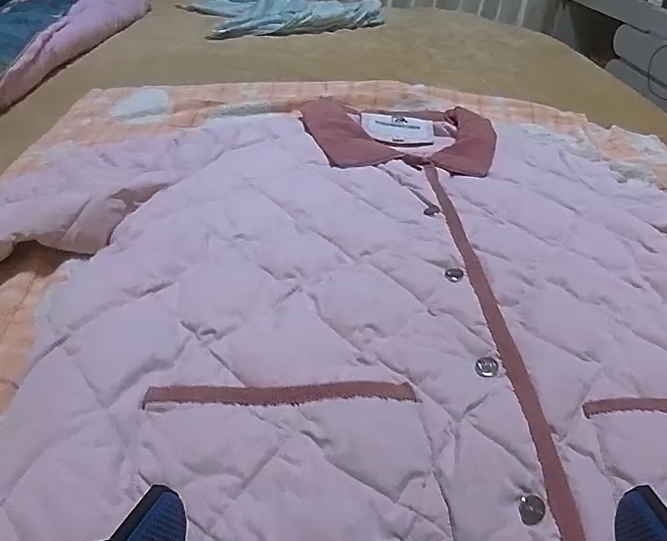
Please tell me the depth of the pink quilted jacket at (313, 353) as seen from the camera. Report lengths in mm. Roughly 297 millimeters.
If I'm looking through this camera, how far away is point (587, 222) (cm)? The camera is 46.2 centimeters from point (587, 222).
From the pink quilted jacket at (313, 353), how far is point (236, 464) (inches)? Somewhere around 3.4 inches.
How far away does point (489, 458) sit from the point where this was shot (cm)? It's 24.1 centimeters away.
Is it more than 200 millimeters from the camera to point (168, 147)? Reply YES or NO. YES
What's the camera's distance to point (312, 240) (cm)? 40.5 centimeters, roughly.
